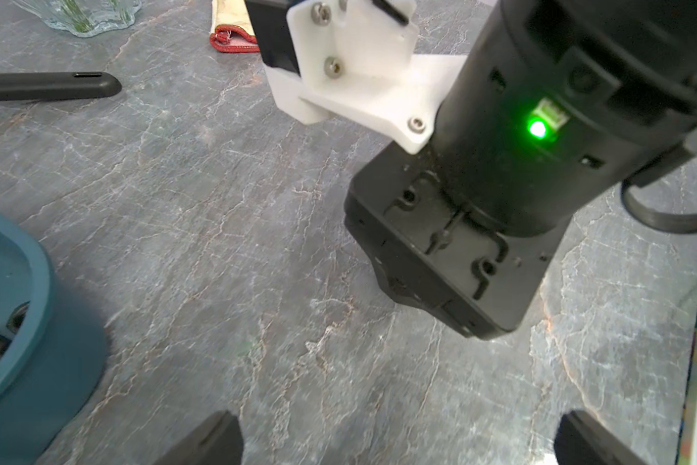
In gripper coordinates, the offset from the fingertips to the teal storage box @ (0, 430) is 148 millimeters to the left, 31 millimeters down and 21 millimeters forward.
